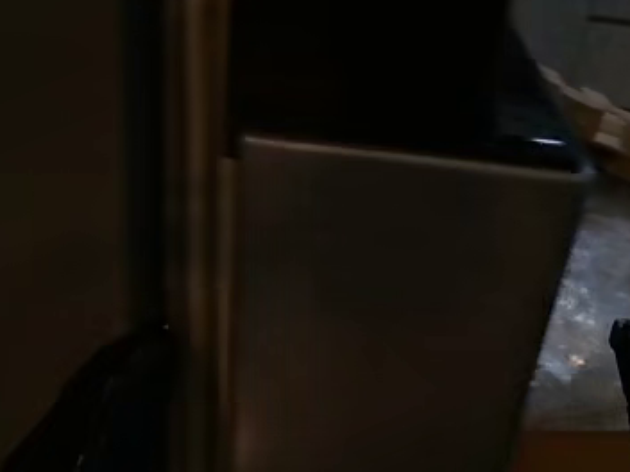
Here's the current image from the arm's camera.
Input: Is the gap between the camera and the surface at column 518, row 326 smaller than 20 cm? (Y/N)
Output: Y
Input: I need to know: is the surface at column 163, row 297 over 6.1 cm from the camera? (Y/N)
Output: Y
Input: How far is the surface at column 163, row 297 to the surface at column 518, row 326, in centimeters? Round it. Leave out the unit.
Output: 5
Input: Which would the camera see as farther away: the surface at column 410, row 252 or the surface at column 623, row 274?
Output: surface at column 623, row 274
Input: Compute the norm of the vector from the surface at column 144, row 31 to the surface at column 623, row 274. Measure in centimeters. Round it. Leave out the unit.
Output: 92
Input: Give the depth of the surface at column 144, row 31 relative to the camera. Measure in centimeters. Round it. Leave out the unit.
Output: 9
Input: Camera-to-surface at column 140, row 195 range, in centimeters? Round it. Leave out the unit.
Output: 10
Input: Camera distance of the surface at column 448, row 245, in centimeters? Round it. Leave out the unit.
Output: 10
